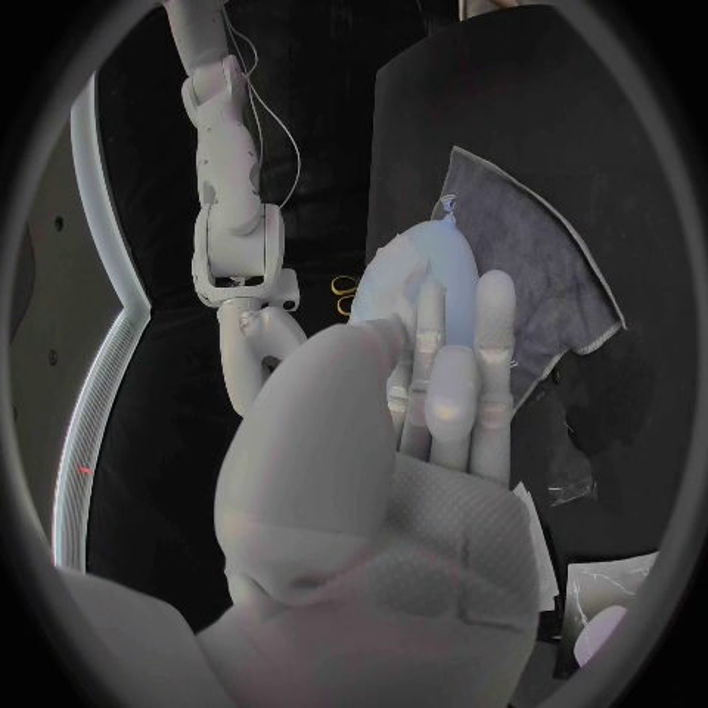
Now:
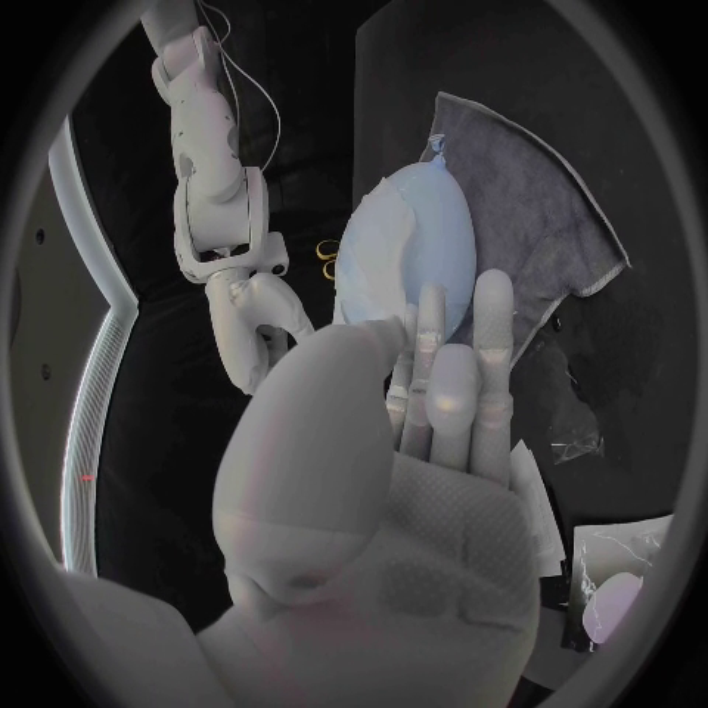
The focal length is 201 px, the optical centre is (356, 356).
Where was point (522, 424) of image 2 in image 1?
[522, 468]
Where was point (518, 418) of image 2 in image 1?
[518, 459]
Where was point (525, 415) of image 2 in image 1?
[524, 460]
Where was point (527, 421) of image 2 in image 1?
[526, 466]
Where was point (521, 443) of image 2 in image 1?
[520, 485]
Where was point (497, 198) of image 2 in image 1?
[506, 255]
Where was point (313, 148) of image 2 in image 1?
[330, 181]
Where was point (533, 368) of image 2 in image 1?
[532, 416]
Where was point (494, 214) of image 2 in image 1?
[502, 270]
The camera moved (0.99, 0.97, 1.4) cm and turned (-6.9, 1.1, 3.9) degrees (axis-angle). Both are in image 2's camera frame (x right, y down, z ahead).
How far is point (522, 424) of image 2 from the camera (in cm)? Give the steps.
In image 1: (522, 468)
Lens distortion: too large to triangulate
Depth ≈ 17.8 cm
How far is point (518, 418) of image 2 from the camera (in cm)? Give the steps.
In image 1: (518, 459)
Lens distortion: too large to triangulate
Depth ≈ 18.3 cm
